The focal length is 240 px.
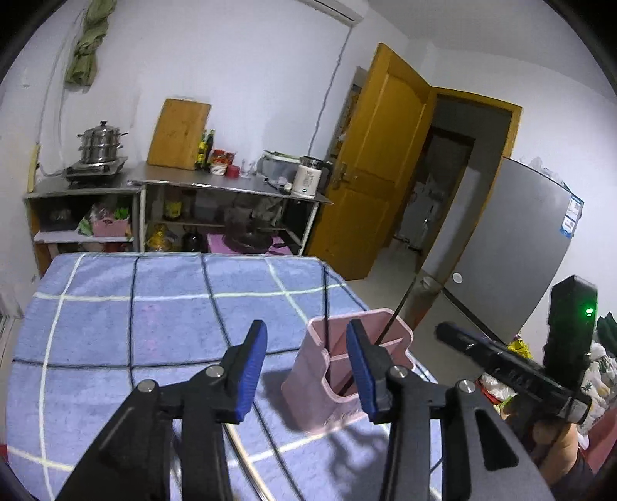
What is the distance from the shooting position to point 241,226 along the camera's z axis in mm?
1494

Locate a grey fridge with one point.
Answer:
[513,251]

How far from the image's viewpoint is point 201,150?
1.259 m

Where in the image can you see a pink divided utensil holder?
(331,381)

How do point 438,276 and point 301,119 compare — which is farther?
point 438,276

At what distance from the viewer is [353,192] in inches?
64.47

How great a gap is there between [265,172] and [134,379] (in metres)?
1.484

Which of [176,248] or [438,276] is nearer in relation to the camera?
[176,248]

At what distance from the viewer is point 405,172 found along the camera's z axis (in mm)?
1786

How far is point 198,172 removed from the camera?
4.113 feet

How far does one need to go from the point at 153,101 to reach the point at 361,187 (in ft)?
5.110

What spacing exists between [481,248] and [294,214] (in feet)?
4.255

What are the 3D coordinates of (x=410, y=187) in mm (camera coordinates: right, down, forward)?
(1578, -1157, 3190)

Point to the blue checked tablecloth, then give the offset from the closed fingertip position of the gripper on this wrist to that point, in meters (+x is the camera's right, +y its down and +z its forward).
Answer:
[154, 315], offset (-0.262, 0.054, 0.215)

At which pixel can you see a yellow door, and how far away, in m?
[381,162], 1.603 m

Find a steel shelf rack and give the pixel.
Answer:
(216, 192)

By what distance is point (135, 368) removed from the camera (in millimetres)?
249

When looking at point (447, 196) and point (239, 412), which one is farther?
point (447, 196)

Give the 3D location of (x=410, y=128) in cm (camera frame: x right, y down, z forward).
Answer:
(84.2, -109.3, 153.2)

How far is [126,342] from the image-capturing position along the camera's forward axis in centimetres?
27.7

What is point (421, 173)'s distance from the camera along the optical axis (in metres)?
3.177

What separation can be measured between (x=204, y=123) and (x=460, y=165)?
3083 millimetres
